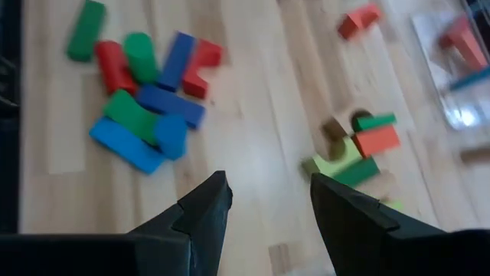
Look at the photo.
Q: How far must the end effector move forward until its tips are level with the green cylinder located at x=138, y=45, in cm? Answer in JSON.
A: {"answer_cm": 16.2}
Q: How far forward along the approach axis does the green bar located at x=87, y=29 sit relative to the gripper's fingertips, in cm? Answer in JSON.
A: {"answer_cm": 21.0}
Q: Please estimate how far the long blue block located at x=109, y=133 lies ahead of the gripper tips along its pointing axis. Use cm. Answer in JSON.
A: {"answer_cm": 14.4}
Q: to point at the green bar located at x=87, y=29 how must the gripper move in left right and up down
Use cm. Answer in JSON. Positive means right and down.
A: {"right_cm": -19.5, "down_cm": -7.3}
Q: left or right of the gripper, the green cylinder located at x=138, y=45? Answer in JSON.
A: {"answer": "left"}
